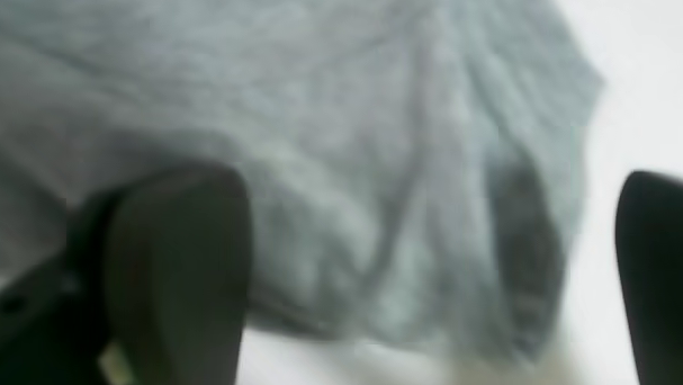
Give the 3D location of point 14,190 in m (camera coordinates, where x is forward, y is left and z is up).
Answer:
(0.125, 0.060, 0.000)

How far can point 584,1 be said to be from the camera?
0.170 meters

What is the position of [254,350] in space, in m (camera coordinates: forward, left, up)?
(0.140, 0.019, -0.036)

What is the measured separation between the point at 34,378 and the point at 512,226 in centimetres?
9.2

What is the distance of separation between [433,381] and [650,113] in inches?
3.76

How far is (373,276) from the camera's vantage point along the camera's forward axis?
4.95 inches

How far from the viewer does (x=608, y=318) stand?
143 mm

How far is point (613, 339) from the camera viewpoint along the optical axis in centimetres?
14.5

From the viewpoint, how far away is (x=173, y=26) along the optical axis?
13.0 cm

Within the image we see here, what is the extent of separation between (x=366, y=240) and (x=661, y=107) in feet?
0.321

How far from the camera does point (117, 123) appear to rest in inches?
4.91

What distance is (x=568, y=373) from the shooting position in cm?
14.5

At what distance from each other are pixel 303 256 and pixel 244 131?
1.08 inches

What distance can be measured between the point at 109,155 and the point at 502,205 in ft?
0.256

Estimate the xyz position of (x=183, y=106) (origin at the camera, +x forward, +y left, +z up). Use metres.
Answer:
(0.127, 0.030, 0.016)

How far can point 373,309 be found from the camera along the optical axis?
0.415 ft

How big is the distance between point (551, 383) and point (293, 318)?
0.067m

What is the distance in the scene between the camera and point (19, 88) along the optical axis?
0.407ft
